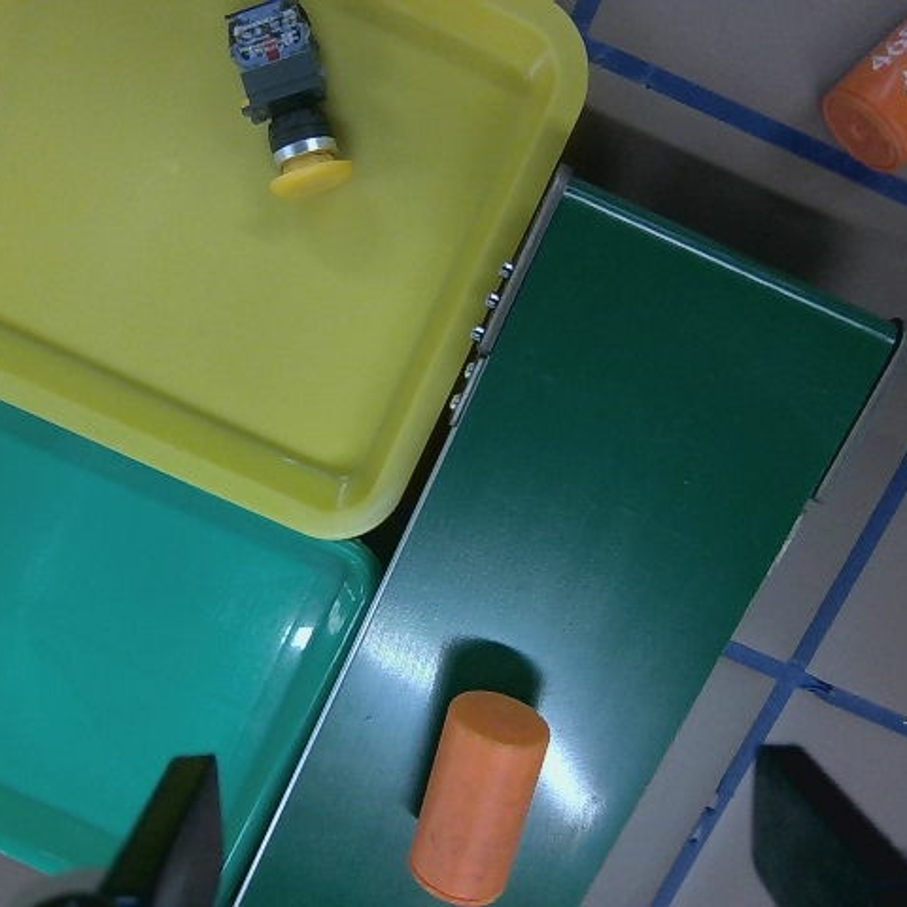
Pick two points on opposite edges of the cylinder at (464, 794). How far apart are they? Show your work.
Real span ≈ 4.5 cm
Opposite edges: (427, 784), (525, 812)
Apparent span = √((525 − 427)² + (812 − 784)²) = 102 px
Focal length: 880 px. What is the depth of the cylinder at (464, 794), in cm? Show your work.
Distance = focal length × real span / apparent span = 880 × 4.5 / 102 = 38.8 cm
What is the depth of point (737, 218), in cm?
42.0
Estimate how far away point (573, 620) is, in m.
0.394
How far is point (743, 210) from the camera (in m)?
0.420
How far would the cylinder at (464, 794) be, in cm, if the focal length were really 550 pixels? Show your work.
Distance = focal length × real span / apparent span = 550 × 4.5 / 102 = 24.3 cm
